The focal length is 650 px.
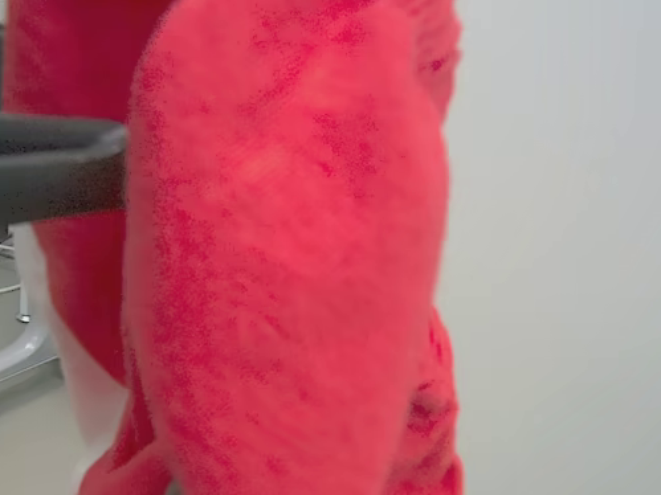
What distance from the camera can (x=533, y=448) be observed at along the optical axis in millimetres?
609

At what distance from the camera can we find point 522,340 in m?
0.59

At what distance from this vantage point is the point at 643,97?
514 mm

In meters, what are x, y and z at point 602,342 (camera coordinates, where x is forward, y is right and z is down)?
(0.562, 0.229, 0.081)

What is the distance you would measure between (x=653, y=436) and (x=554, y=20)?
1.150ft

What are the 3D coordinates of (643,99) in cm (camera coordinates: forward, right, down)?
(51.4, 23.1, -10.8)

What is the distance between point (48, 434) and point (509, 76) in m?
0.71

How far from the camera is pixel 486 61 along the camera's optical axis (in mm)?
559

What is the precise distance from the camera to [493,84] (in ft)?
1.83

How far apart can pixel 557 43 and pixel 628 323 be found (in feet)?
0.76

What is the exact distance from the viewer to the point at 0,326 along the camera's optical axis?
3.416ft

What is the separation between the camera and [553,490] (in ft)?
2.00

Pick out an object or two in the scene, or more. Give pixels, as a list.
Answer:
- clothing (281, 257)

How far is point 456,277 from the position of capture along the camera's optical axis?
60.7 centimetres
